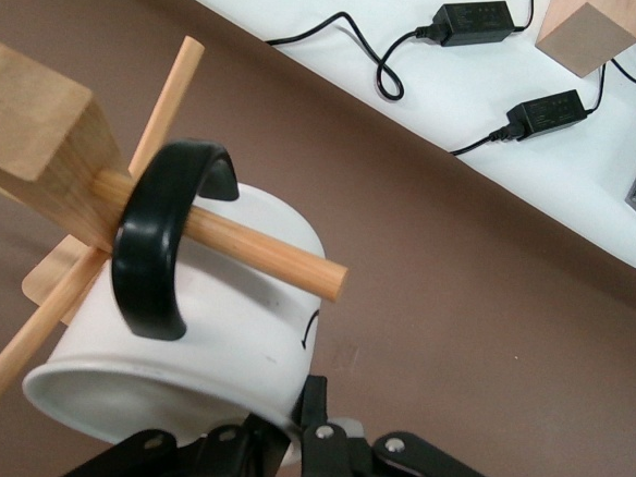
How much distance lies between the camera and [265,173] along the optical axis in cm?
45.9

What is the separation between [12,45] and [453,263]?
518mm

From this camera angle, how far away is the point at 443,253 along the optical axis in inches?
19.69

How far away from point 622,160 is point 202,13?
0.620 metres

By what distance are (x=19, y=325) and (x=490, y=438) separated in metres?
0.492

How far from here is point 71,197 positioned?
0.366ft

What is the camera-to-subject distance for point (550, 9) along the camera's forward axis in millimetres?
630

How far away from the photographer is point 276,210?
0.517 feet

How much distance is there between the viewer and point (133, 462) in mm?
104

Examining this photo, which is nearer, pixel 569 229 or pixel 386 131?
pixel 386 131

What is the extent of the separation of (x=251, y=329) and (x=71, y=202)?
0.205 feet

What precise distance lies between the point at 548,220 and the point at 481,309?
0.162 meters

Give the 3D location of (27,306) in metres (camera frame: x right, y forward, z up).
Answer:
(-0.258, 0.374, -0.060)

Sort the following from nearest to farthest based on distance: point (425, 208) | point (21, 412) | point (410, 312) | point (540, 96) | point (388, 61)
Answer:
1. point (21, 412)
2. point (410, 312)
3. point (425, 208)
4. point (388, 61)
5. point (540, 96)

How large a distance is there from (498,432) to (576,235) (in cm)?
28.2

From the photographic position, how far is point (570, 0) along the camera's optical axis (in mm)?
586

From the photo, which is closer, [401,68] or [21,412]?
[21,412]

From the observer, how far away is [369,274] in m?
0.469

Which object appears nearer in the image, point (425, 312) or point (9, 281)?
point (9, 281)

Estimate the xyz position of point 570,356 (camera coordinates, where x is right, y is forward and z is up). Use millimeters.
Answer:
(317, 522, -149)

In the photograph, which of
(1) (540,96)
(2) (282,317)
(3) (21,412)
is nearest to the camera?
(2) (282,317)

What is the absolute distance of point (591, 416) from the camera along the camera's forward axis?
0.513 metres

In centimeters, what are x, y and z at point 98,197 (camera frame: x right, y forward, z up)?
(-6.2, 12.0, 1.2)
